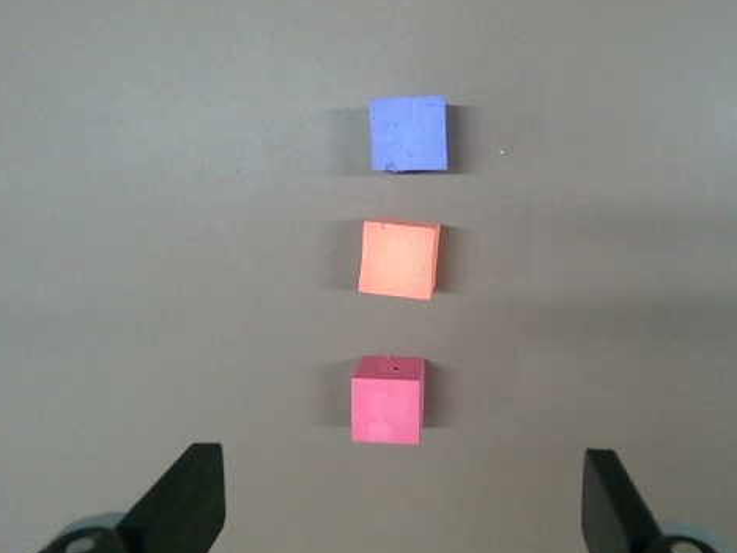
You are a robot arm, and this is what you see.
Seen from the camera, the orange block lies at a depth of 51.0cm.
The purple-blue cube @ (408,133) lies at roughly 49.6cm from the camera.
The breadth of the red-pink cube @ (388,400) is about 6.3cm.
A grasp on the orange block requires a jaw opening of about 6.3cm.
